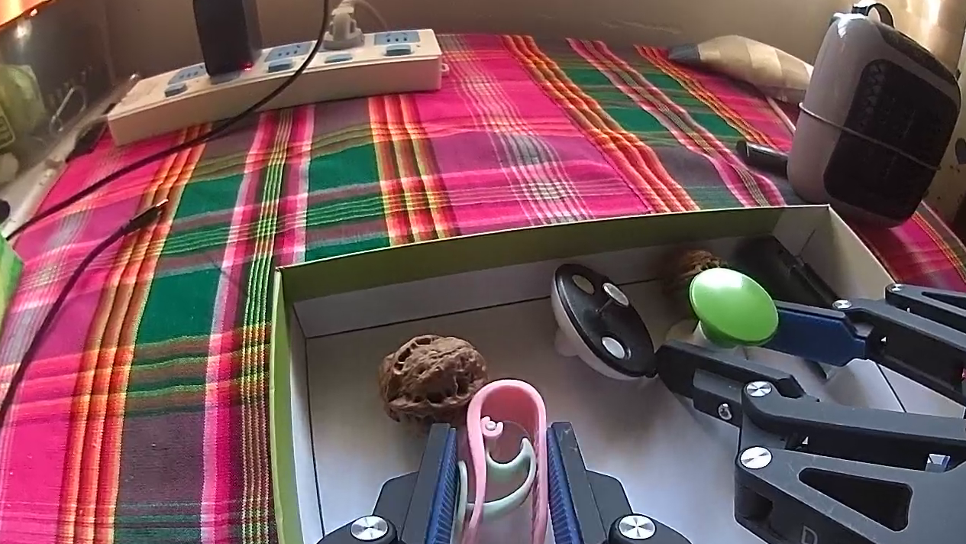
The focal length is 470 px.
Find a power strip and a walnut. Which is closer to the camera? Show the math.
Power strip: pixel (403, 58), depth ~ 27.3 cm
Walnut: pixel (432, 376), depth ~ 12.1 cm
Depths: 12.1 < 27.3
Closer to the camera: walnut
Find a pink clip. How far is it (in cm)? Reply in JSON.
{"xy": [505, 399], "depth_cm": 12.8}
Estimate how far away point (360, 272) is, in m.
0.141
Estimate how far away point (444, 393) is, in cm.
12.4
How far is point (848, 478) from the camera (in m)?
0.071
